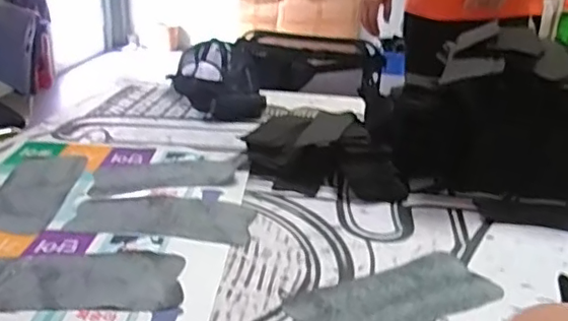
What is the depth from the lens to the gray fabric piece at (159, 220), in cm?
74.5
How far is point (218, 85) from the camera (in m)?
1.15
